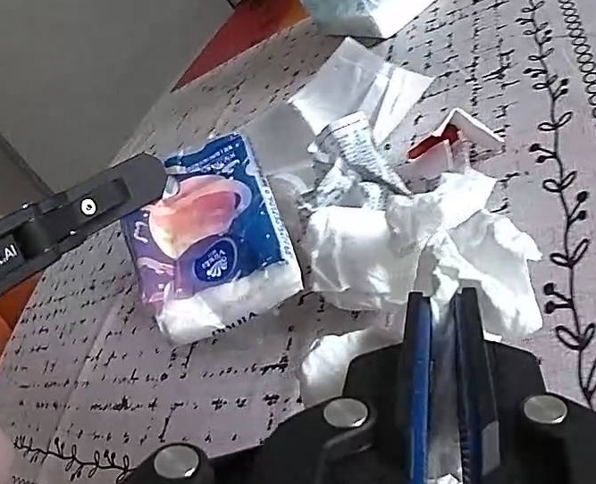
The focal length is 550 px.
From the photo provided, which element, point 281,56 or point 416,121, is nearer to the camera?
point 416,121

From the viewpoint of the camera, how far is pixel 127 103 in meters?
1.51

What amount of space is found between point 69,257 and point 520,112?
1.744ft

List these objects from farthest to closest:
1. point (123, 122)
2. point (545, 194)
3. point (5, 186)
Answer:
point (5, 186)
point (123, 122)
point (545, 194)

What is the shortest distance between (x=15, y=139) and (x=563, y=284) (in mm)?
1969

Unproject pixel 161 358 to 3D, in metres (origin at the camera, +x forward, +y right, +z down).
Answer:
(0.358, -0.094, 0.079)

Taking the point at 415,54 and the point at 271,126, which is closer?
the point at 271,126

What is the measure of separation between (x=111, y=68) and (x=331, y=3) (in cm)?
110.4

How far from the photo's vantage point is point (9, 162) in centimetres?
185.2

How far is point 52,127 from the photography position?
1671 millimetres

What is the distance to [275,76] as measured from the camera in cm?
59.1

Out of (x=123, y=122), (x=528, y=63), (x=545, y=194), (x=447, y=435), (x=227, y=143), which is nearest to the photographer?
(x=447, y=435)

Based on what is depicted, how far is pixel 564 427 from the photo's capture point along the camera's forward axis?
69 mm

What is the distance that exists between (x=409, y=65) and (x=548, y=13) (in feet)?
0.39

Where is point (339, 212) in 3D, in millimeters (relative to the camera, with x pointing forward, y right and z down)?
(243, 18, -13)

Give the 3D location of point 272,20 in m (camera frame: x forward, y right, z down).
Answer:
(0.795, -0.050, -0.334)

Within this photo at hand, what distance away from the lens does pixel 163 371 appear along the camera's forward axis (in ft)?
1.14

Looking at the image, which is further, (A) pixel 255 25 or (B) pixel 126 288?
(A) pixel 255 25

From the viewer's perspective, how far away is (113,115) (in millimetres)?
1553

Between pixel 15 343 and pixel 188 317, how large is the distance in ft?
1.60

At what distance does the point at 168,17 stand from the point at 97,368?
1.09 meters

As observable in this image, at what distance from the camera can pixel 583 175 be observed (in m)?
0.23

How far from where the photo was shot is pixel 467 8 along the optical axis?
428 mm
